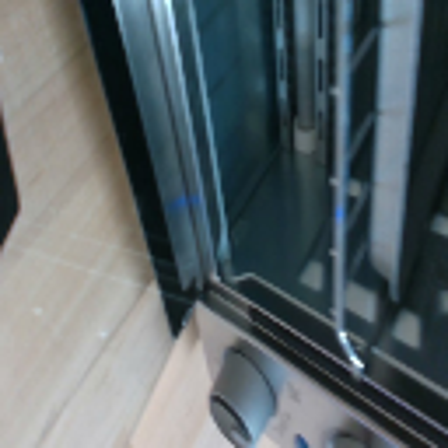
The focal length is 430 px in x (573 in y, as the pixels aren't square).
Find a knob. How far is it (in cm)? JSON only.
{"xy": [246, 390], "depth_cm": 22.1}
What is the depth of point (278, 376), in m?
0.216
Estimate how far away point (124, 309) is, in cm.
21.7
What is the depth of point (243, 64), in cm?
22.3
